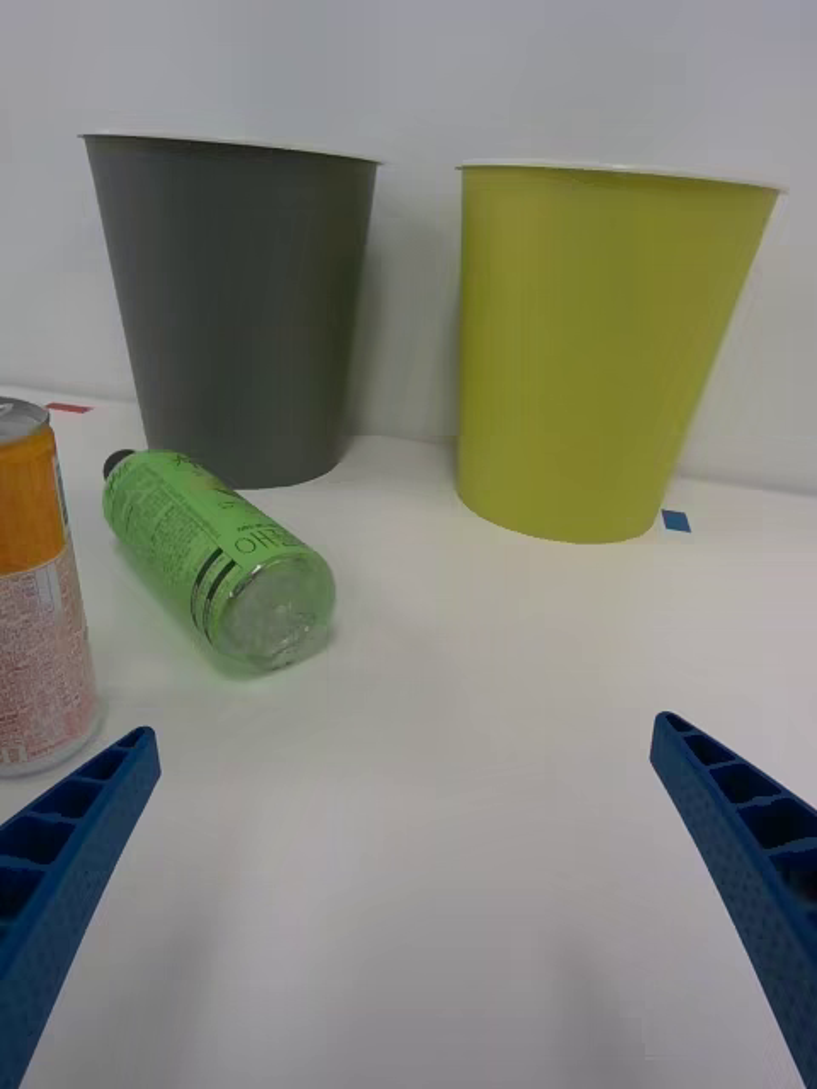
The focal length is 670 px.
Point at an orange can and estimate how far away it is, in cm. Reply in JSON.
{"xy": [34, 586], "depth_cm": 22.1}
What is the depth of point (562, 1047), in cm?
18.5
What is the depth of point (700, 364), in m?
0.42
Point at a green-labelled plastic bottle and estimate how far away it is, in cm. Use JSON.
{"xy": [213, 560], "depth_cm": 29.6}
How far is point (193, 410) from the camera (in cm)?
47.7
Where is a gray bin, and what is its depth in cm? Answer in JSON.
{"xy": [237, 307], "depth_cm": 44.0}
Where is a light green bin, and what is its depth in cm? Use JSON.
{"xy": [596, 349], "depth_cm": 40.0}
